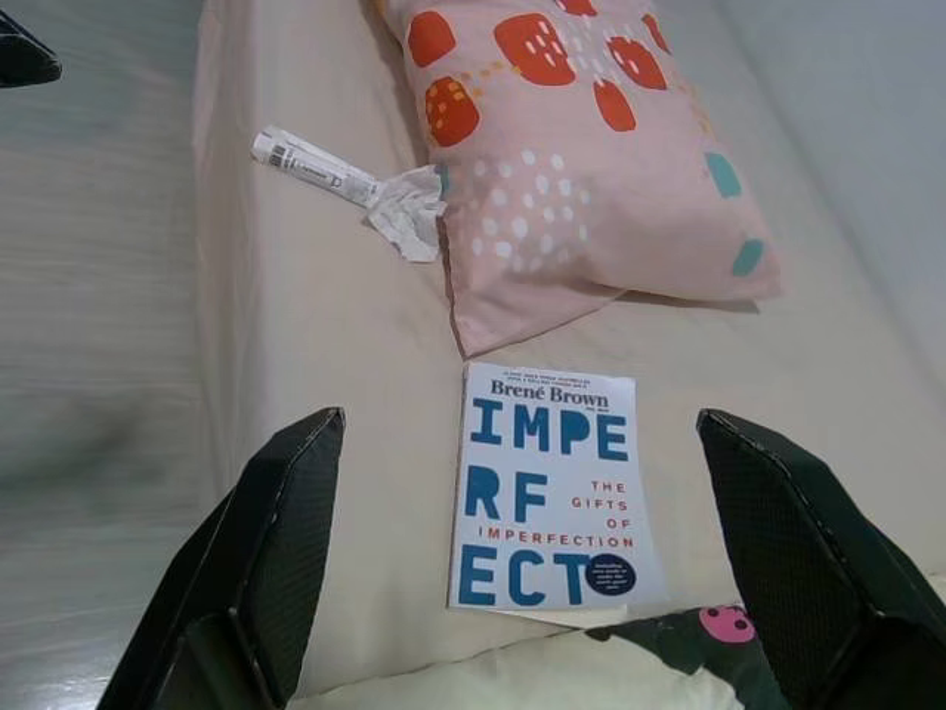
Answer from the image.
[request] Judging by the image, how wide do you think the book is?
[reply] I'd put it at 14.7 cm.
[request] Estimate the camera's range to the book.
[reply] Roughly 48.1 cm.
